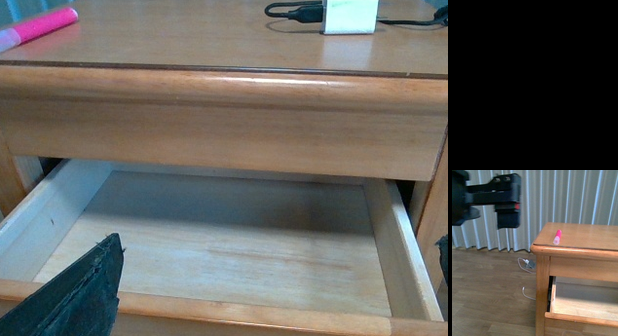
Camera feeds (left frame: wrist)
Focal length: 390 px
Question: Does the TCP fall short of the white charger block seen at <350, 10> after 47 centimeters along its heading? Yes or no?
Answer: No

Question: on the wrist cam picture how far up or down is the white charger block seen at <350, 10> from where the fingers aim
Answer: Up by 0.9 centimeters

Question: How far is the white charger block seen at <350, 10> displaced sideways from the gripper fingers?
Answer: Right by 9.0 centimeters

